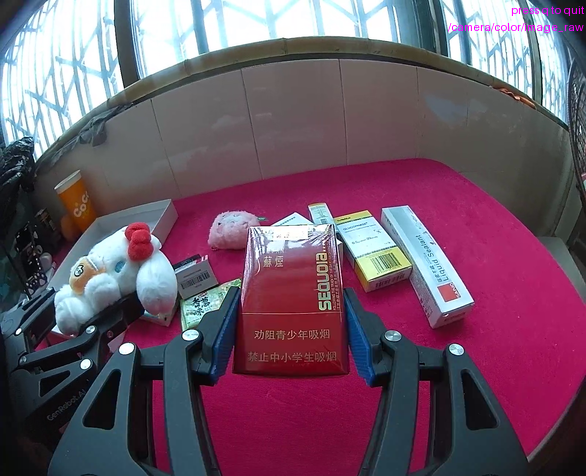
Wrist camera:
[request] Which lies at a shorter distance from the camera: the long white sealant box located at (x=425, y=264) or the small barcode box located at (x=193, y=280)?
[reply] long white sealant box
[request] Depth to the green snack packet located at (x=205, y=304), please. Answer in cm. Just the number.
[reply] 23.0
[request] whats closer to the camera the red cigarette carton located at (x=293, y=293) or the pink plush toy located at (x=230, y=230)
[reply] red cigarette carton
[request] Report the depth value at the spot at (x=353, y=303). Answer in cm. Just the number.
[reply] 10.0
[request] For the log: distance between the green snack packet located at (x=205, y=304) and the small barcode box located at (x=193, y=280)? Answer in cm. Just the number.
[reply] 3.1
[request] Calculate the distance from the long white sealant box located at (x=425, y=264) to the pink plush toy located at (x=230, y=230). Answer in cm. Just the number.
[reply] 23.6
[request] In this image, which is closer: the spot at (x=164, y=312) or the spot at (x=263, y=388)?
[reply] spot at (x=164, y=312)
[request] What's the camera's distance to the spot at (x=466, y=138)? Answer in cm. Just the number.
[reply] 45.2
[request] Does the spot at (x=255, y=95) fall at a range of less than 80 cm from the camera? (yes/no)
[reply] yes
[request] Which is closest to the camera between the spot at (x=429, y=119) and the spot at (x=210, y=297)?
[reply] spot at (x=210, y=297)
